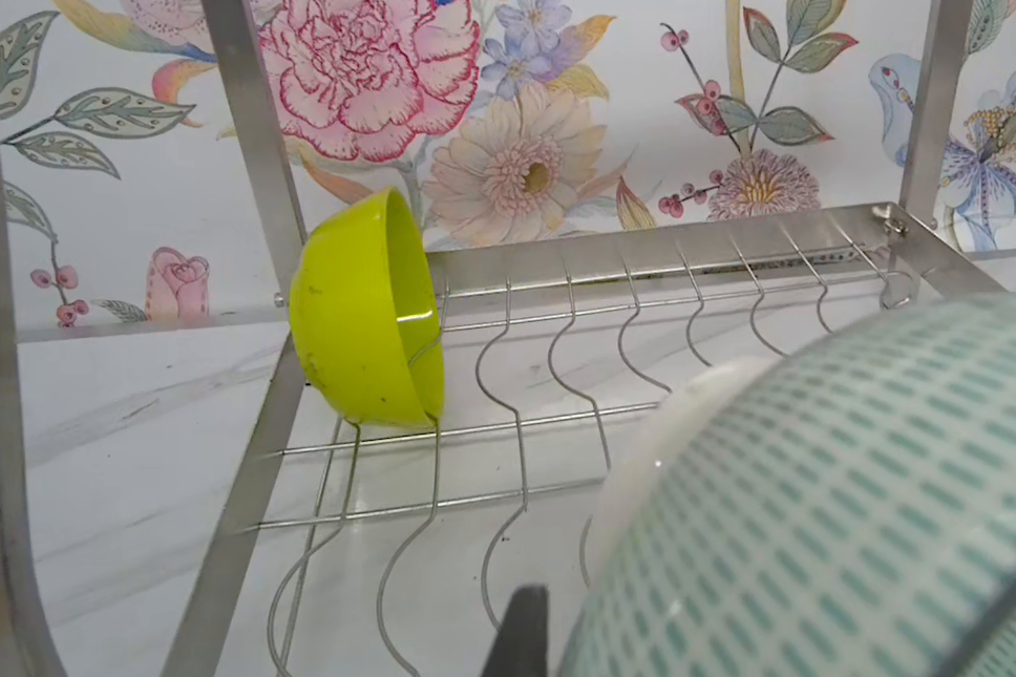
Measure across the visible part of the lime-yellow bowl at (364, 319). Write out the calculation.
Physical size ≈ 9.2 cm
Edge pixels: (341, 213), (389, 426)
Size in the image = √((389 - 341)² + (426 - 213)²) = 218 px
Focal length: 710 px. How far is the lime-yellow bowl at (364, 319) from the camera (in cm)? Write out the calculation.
Depth = focal length × physical size / size in the image = 710 × 9.2 / 218 = 30.0 cm
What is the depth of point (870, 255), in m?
0.45
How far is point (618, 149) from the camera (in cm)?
53.1
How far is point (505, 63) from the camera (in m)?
0.50
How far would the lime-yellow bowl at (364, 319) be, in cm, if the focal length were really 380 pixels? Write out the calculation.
Depth = focal length × physical size / size in the image = 380 × 9.2 / 218 = 16.0 cm
